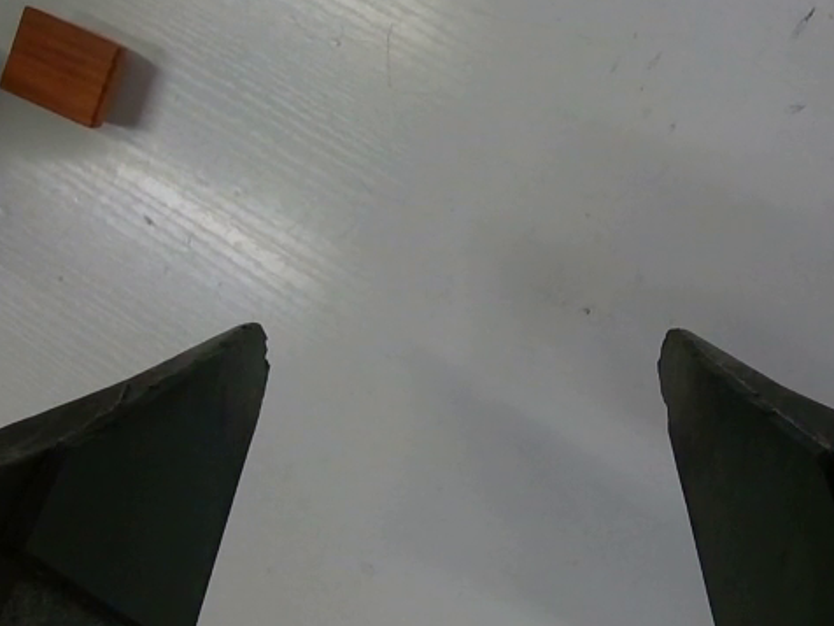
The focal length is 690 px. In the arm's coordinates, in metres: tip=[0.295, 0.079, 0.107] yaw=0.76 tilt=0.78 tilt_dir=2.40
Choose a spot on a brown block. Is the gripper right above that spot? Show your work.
Brown block: pixel (63, 67)
Spot straight below the gripper: (492, 283)
Error right in the picture ≈ -0.143 m
Error up in the picture ≈ 0.074 m
Picture right, in the arm's axes = (cos(yaw), sin(yaw)) = (cos(0.76), sin(0.76)) = (0.725, 0.689)
Picture up, in the arm's axes = (-sin(yaw), cos(yaw)) = (-0.689, 0.725)
Move = error right · picture right + error up · picture up = -0.143 · (0.725, 0.689) + 0.074 · (-0.689, 0.725) = (-0.155, -0.045) m
New position = tip + move = (0.295, 0.079) + (-0.155, -0.045) = (0.140, 0.034) m
Length of the move = √((-0.155)² + (-0.045)²) = 0.161 m
Lined up (within 0.02 m)? 0.161 ≥ 0.02, so no
